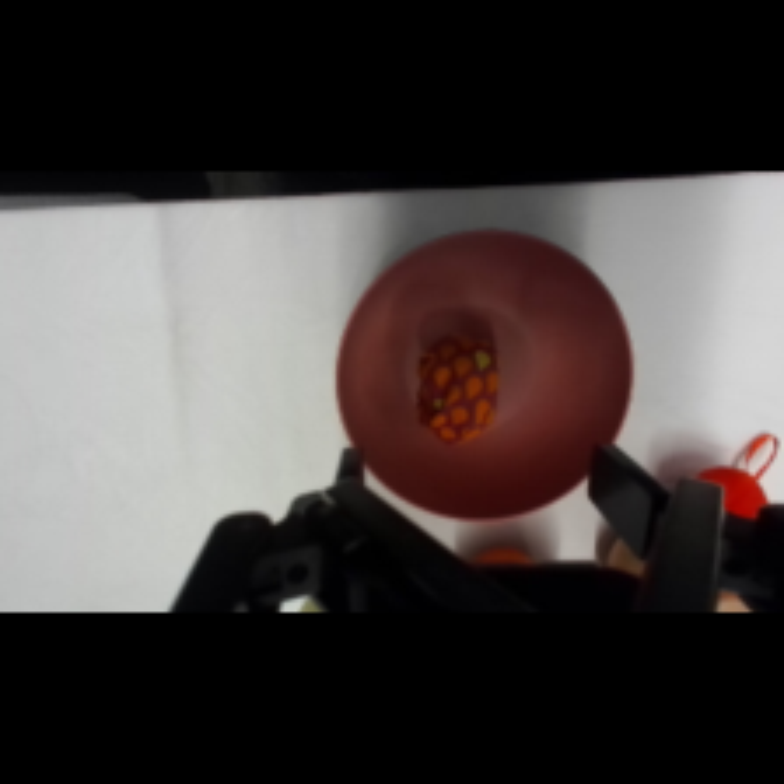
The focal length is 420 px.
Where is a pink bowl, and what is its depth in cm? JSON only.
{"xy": [561, 337], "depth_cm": 28.6}
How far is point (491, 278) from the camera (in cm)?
28.1
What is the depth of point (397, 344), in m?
0.30
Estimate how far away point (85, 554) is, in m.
0.35
